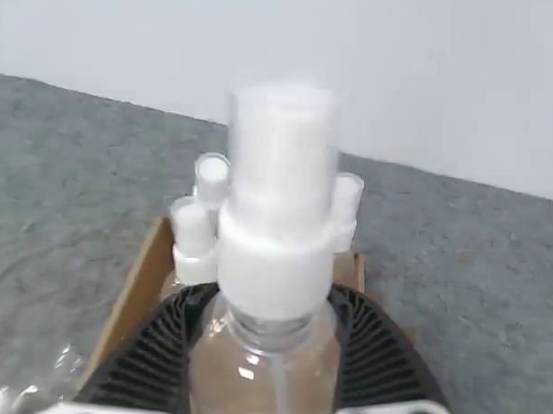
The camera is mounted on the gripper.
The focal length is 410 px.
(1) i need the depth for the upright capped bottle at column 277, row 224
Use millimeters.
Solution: 89 millimeters.
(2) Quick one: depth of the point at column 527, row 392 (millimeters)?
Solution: 324 millimeters.
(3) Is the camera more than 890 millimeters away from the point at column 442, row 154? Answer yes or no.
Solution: No.
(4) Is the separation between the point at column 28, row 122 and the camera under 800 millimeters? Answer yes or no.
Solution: Yes.
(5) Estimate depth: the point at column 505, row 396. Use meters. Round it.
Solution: 0.32 meters.
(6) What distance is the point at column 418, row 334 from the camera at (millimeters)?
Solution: 353 millimeters.
